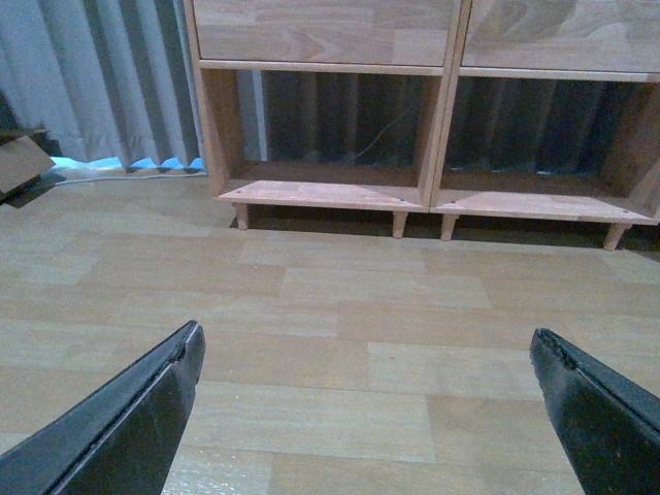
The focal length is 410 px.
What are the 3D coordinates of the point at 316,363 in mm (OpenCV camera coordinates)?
(-26, 208, 776)

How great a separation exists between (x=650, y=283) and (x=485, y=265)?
40.2 cm

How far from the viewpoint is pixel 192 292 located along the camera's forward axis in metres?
0.94

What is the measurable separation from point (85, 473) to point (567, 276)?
3.819ft

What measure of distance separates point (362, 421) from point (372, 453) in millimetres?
57

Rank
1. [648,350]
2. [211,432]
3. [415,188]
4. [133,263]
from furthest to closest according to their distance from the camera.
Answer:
[415,188] > [133,263] > [648,350] > [211,432]

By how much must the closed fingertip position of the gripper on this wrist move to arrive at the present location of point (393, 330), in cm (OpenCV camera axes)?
(12.4, 13.9, 75.7)

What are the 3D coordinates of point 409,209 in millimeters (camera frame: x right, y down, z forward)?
(222, -120, 1138)

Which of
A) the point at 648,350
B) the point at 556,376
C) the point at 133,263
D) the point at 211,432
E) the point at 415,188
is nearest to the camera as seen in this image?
the point at 556,376

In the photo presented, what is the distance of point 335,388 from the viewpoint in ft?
2.39

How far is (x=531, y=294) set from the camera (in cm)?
96.9

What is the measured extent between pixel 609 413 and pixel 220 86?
3.868 feet

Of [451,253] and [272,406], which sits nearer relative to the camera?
[272,406]

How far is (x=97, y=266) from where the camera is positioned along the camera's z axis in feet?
3.33

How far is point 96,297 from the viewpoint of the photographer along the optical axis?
36.04 inches

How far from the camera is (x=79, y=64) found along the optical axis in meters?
1.35

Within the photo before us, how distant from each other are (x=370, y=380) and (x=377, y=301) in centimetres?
22.7

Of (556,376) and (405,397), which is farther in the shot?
(405,397)

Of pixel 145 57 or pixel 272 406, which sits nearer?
pixel 272 406

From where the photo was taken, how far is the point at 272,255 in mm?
1087

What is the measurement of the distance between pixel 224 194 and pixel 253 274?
0.970 feet

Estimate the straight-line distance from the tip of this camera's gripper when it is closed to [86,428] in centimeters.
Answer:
6.0

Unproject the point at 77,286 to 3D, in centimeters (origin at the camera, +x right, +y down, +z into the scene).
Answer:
(-58.5, 7.6, 94.9)

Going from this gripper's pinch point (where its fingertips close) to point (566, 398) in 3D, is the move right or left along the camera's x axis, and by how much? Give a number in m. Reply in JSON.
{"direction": "right", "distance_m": 0.042}

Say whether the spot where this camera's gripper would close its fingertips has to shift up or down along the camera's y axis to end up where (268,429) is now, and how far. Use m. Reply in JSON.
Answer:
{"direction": "down", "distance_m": 0.260}

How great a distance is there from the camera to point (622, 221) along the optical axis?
3.609 ft

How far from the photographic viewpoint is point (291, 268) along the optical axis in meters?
1.04
